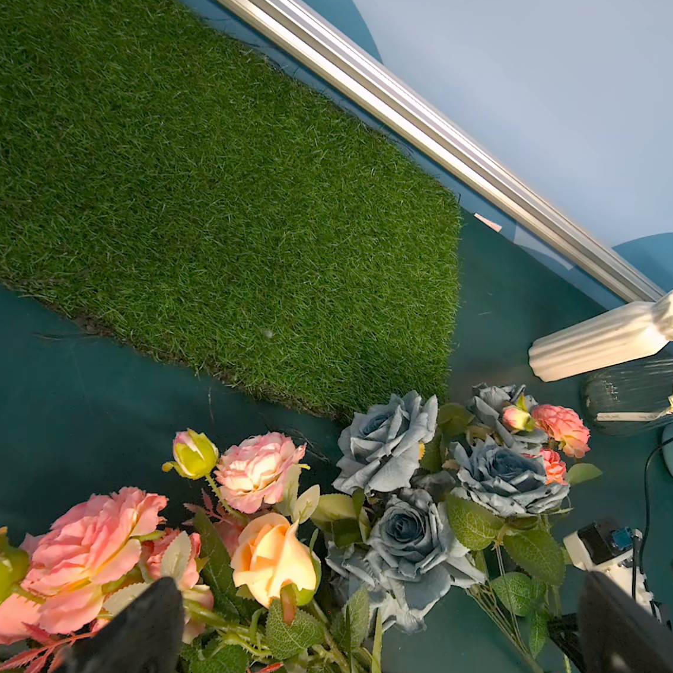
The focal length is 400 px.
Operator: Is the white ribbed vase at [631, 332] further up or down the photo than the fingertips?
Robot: up
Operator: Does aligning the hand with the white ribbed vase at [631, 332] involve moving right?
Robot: yes
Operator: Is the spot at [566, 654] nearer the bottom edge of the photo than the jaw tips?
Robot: yes
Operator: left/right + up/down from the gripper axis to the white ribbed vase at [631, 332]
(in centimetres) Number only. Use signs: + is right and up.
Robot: 27.0, -8.5
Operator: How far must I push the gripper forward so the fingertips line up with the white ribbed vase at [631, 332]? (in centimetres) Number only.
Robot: 32.9
